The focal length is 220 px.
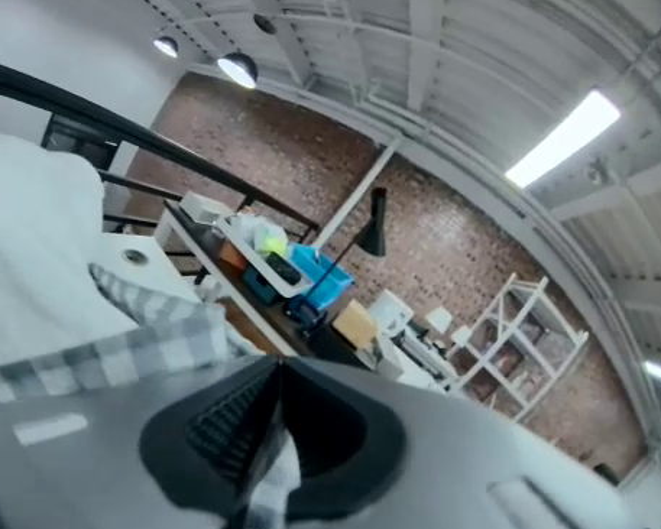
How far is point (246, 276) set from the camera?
0.687 meters

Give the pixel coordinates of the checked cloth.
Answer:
(255, 499)

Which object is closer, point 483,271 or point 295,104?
point 483,271

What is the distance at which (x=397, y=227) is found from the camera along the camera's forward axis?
2.712 m

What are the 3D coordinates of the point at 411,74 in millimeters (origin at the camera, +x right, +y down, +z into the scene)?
(852, -1737, 1653)

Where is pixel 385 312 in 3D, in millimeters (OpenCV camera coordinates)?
(292, 253, 1162)

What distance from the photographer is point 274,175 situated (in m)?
3.093

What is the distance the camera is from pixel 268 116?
10.263ft

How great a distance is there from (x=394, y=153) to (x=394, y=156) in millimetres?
43

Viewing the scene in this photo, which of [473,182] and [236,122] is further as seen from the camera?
[236,122]

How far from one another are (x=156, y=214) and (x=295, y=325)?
16.428 feet

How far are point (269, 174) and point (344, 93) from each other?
5.749 ft

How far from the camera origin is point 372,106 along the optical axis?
7.861 feet

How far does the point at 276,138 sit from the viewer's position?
10.135 ft

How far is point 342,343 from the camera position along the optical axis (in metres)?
0.620

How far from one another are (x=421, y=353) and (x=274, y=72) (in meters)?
4.803

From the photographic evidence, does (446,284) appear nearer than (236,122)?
Yes

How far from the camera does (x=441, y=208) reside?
2599 mm
